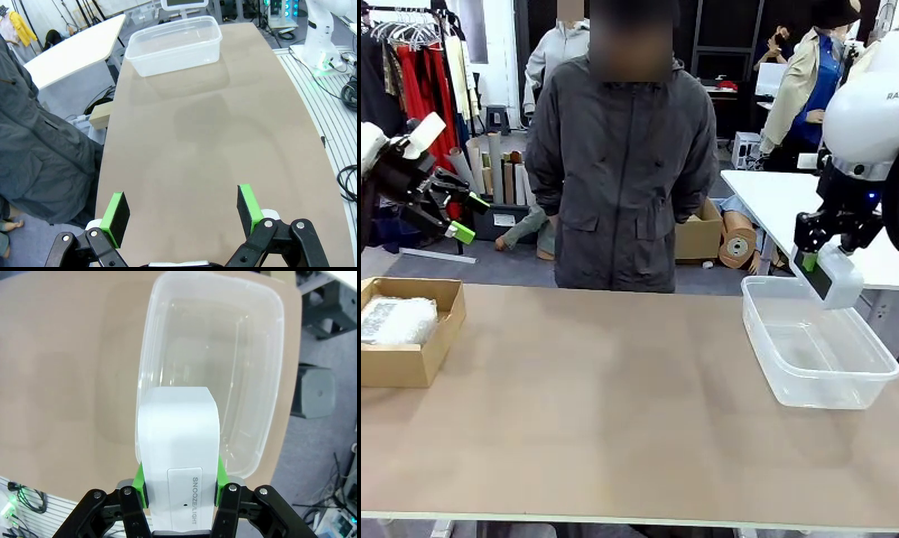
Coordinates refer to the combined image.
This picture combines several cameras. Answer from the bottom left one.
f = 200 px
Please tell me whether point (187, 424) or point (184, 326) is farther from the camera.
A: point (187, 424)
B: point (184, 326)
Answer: B
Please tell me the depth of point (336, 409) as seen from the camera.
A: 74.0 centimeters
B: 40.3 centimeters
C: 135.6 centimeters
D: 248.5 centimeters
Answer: C
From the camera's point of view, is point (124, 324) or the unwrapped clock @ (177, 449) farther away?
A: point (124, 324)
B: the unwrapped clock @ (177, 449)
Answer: A
